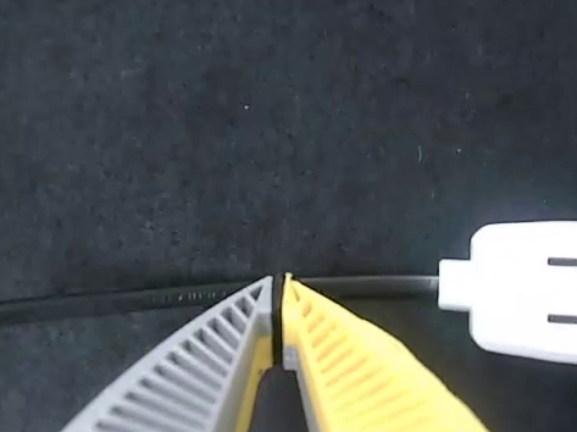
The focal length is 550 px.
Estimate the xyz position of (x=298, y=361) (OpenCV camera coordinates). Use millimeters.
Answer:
(2, 29, 110)

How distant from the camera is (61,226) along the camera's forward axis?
14.5cm

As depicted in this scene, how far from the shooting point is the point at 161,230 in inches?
5.65

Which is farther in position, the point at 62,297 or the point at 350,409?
the point at 62,297

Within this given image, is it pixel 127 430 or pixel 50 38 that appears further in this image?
pixel 50 38

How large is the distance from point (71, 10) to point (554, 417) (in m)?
0.16

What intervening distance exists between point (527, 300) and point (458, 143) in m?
0.04

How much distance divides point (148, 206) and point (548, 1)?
0.384ft

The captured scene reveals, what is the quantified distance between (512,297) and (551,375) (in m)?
0.03

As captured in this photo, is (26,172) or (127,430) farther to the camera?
(26,172)

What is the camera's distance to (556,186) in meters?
0.14

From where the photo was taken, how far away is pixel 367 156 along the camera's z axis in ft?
0.47

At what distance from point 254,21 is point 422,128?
2.08 inches

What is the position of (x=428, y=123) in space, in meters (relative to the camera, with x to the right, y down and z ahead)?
(0.036, -0.024, 0.141)

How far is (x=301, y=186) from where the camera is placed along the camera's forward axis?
0.14m

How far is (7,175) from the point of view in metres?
0.15

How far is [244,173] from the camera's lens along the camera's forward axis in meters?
0.14

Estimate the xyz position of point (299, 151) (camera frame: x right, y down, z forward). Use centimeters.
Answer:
(0.3, -1.7, 14.3)

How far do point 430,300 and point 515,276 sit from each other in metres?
0.03

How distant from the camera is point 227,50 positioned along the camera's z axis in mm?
147

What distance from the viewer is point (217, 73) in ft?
0.48
